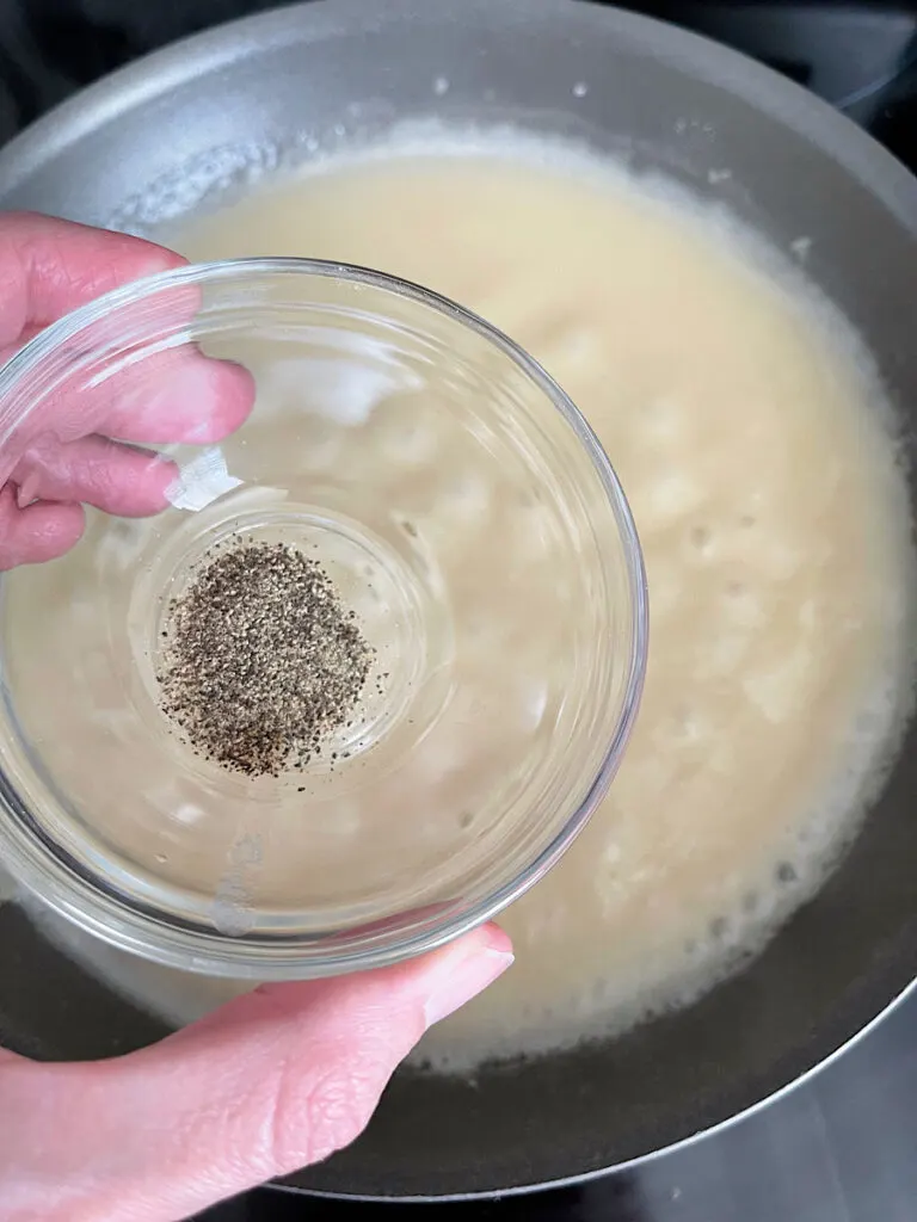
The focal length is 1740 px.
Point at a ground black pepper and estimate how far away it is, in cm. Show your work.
Pixel: (260, 660)
Opposite edges: (260, 543), (263, 775)
Size in the image = √((263 − 260)² + (775 − 543)²) = 232 px
Real size ≈ 3.1 cm
Depth = focal length × real size / size in the image = 1740 × 3.1 / 232 = 23.2 cm
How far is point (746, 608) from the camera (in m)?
0.232
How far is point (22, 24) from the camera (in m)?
0.251
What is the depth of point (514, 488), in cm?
23.2
